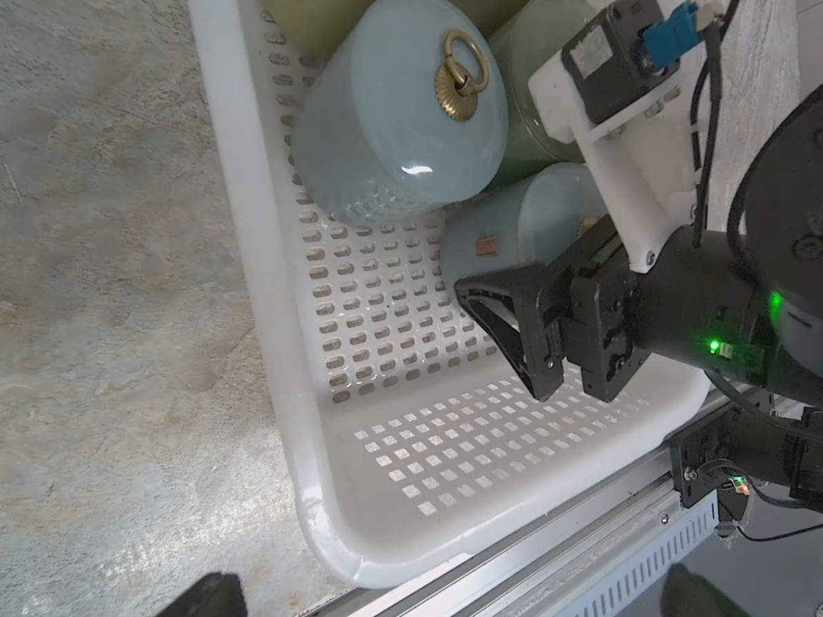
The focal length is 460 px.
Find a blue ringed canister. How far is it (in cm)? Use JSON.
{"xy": [400, 105], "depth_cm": 17.7}
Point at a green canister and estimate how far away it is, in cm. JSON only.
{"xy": [519, 76], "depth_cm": 22.2}
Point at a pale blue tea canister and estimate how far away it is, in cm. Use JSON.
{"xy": [516, 229], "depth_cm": 23.6}
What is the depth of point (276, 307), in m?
0.152
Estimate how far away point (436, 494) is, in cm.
20.4
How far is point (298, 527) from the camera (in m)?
0.254
